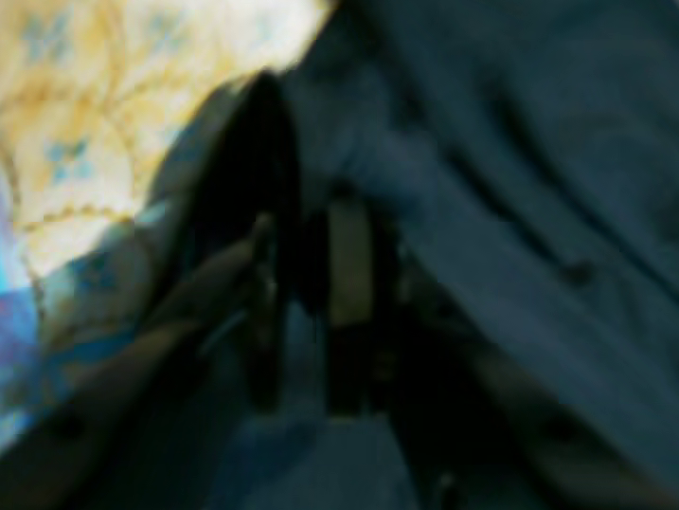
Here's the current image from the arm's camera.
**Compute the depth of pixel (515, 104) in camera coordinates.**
approximately 7.0 inches

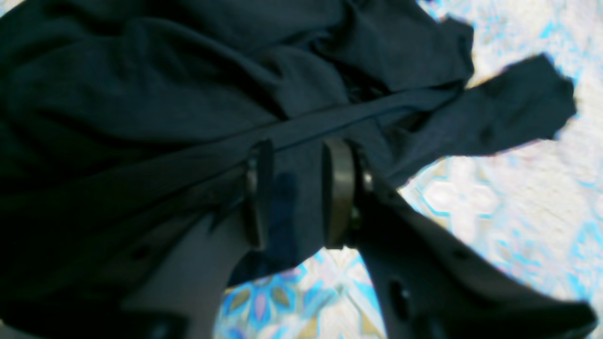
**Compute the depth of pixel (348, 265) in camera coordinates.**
approximately 8.0 inches

